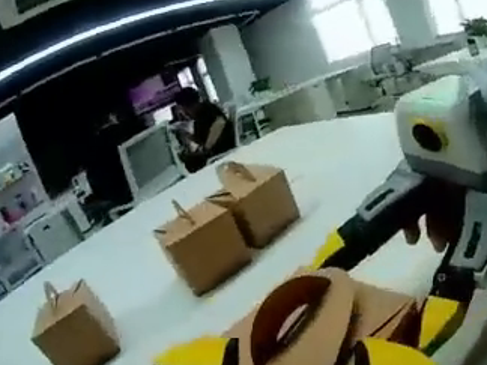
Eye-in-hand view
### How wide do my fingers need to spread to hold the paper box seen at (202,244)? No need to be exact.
10 centimetres.

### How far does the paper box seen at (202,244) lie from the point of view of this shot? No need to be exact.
39 centimetres.

